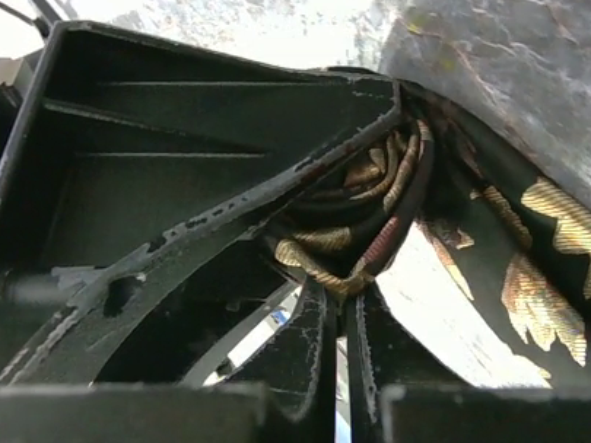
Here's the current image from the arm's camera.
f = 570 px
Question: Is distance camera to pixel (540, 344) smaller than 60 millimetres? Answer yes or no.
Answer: no

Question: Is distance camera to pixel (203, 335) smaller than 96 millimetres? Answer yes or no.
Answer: no

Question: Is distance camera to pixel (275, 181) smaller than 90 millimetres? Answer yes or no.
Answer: no

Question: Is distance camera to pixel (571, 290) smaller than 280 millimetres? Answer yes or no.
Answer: yes

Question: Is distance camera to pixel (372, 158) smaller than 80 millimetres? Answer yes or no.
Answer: no

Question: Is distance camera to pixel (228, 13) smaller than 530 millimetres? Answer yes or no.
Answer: yes

